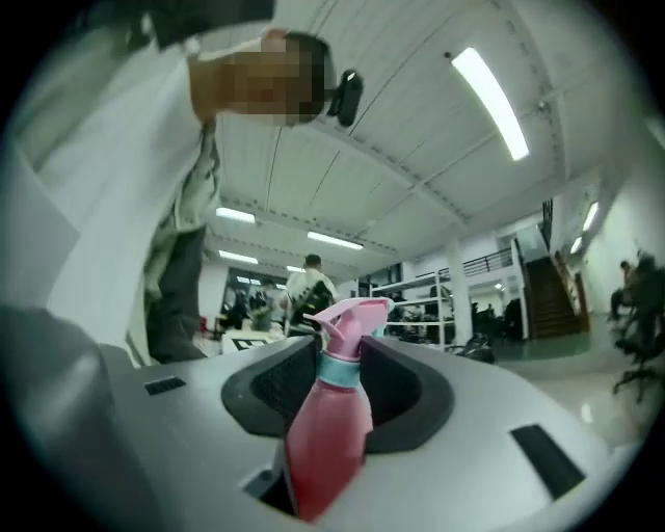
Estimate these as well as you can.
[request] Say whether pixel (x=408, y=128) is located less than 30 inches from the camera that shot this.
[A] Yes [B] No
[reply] B
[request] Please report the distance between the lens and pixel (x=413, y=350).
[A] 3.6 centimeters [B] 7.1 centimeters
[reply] B
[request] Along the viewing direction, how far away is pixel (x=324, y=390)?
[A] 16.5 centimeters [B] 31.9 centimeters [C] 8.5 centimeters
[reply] C
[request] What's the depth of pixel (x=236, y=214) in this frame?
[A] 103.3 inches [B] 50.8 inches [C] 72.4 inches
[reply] A
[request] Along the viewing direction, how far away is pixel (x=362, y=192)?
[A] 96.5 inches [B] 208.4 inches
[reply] A
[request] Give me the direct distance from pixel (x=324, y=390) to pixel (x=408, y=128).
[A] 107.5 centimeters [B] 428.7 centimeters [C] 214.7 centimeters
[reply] C
